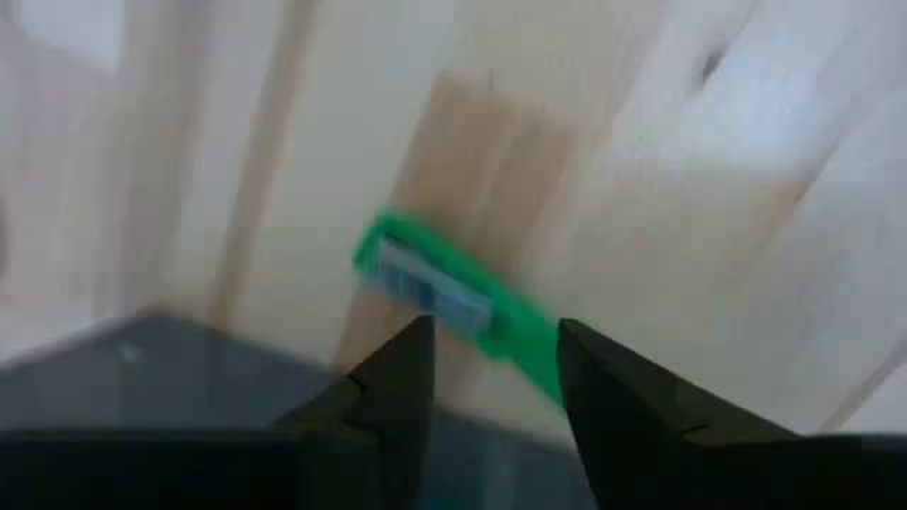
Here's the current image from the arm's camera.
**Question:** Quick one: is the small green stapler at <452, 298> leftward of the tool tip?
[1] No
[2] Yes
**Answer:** 2

